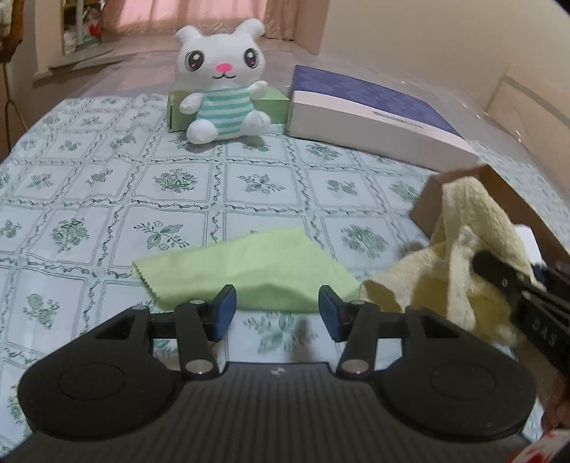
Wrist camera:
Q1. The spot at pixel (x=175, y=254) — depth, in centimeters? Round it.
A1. 20 cm.

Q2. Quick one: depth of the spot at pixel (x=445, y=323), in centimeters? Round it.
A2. 7 cm.

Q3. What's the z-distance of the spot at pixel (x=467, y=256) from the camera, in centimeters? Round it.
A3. 16 cm.

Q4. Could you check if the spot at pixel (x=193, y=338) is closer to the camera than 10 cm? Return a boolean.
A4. True

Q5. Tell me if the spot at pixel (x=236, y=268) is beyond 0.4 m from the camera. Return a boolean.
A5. False

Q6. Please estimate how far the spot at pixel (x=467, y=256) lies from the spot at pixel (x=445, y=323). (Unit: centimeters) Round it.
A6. 12 cm.

